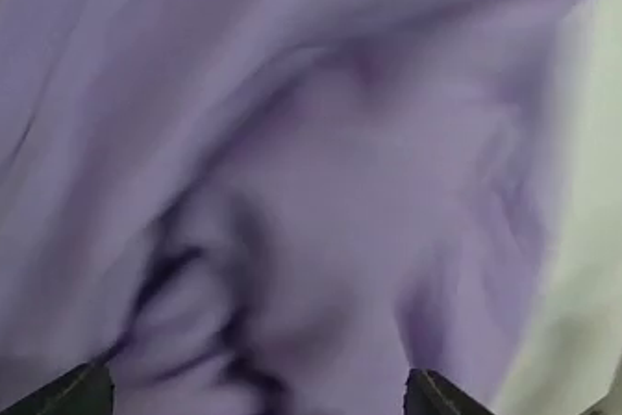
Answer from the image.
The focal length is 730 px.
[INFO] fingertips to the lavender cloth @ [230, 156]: 6.9 cm
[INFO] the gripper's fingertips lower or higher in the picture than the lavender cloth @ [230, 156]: lower
